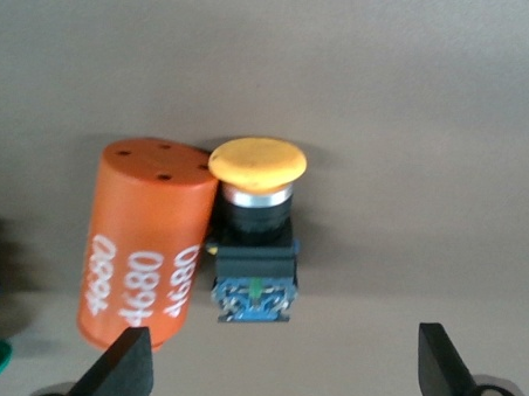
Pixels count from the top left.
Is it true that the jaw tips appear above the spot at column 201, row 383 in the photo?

Yes.

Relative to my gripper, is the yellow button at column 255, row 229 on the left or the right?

Easy: left.

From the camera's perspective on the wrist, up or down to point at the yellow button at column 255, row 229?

Go up to aim at the yellow button at column 255, row 229.

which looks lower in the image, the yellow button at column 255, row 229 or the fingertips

In the image, the fingertips appear lower than the yellow button at column 255, row 229.

